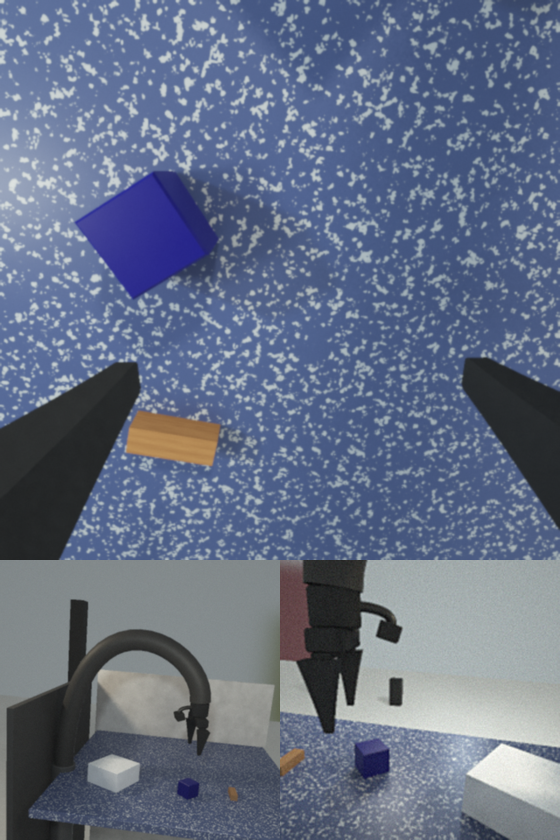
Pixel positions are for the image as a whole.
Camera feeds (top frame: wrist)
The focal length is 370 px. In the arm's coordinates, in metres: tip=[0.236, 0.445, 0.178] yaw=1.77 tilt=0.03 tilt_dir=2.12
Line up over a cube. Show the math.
Cube: pixel (149, 232)
Going straight down, the gripper lands at: (282, 268)
Error right in the picture ≈ -0.073 m
Error up in the picture ≈ 0.034 m
Picture right, in the arm's axes = (cos(yaw), sin(yaw)) = (cos(1.77), sin(1.77)) = (-0.198, 0.980)
Picture up, in the arm's axes = (-sin(yaw), cos(yaw)) = (-0.980, -0.198)
Move = error right · picture right + error up · picture up = -0.073 · (-0.198, 0.980) + 0.034 · (-0.980, -0.198) = (-0.019, -0.078) m
Goal = tip + move = (0.236, 0.445) + (-0.019, -0.078) = (0.217, 0.367) m
Length of the move = √((-0.019)² + (-0.078)²) = 0.080 m
Already lined up (within 0.02 m)? 0.080 ≥ 0.02, so no
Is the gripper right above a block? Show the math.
Block: pixel (173, 438)
Going straight down, the gripper lands at: (282, 268)
Error right in the picture ≈ -0.081 m
Error up in the picture ≈ -0.120 m
Picture right, in the arm's axes = (cos(yaw), sin(yaw)) = (cos(1.77), sin(1.77)) = (-0.198, 0.980)
Picture up, in the arm's axes = (-sin(yaw), cos(yaw)) = (-0.980, -0.198)
Move = error right · picture right + error up · picture up = -0.081 · (-0.198, 0.980) + (-0.120) · (-0.980, -0.198) = (0.134, -0.056) m
Goal = tip + move = (0.236, 0.445) + (0.134, -0.056) = (0.370, 0.389) m
Length of the move = √(0.134² + (-0.056)²) = 0.145 m
Lined up (within 0.02 m)? 0.145 ≥ 0.02, so no
